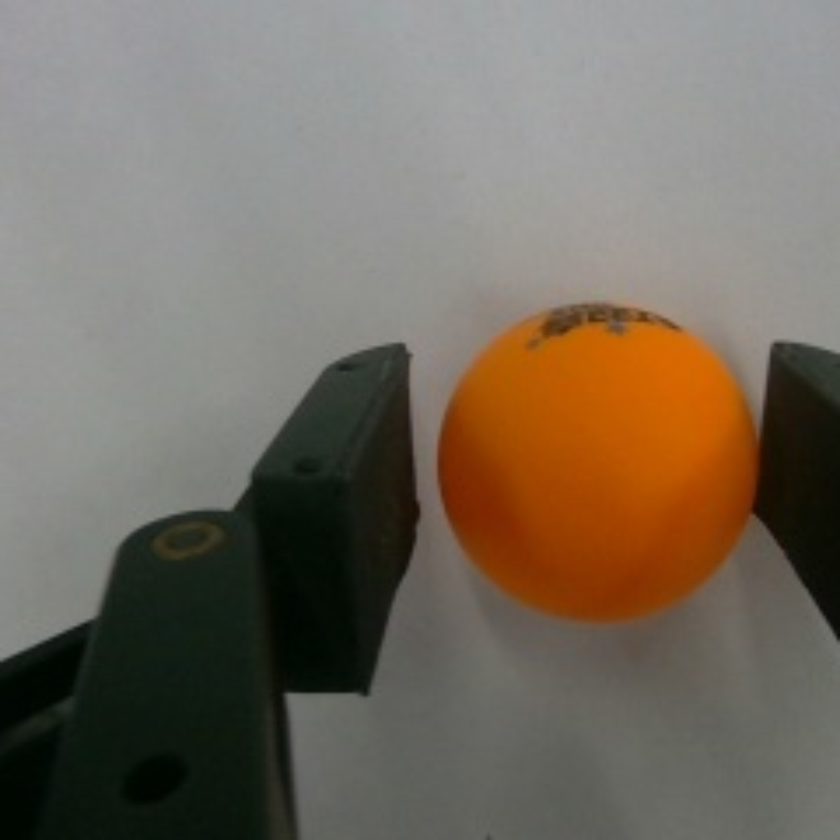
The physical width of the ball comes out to 1.4 inches.
